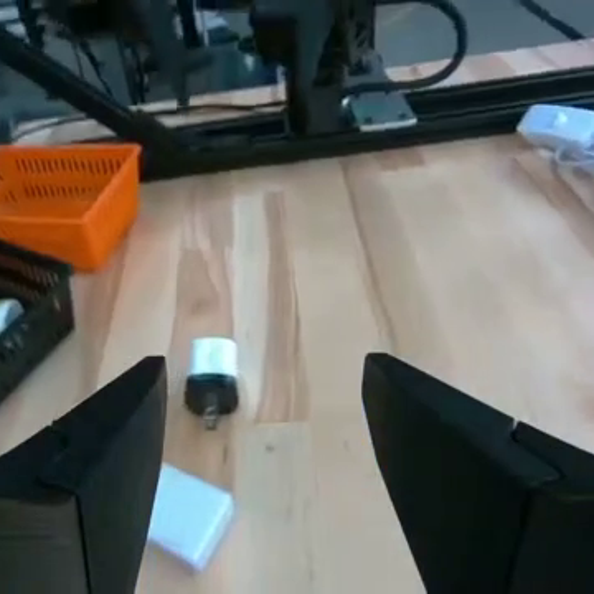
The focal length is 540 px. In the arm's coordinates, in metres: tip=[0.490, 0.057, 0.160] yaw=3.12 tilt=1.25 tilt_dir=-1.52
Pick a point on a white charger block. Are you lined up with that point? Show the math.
White charger block: pixel (193, 504)
Spot straight below the gripper: below the image
Gap right in the image ≈ -0.058 m
Gap up in the image ≈ 0.062 m
Image right, in the arm's axes = (cos(yaw), sin(yaw)) = (cos(3.12), sin(3.12)) = (-1.000, 0.022)
Image up, in the arm's axes = (-sin(yaw), cos(yaw)) = (-0.022, -1.000)
Move = gap right × image right + gap up × image up = -0.058 × (-1.000, 0.022) + 0.062 × (-0.022, -1.000) = (0.057, -0.063) m
Target = tip + move = (0.490, 0.057) + (0.057, -0.063) = (0.547, -0.006) m
Distance to move = √(0.057² + (-0.063)²) = 0.085 m
Lined up (within 0.02 m)? 0.085 ≥ 0.02, so no
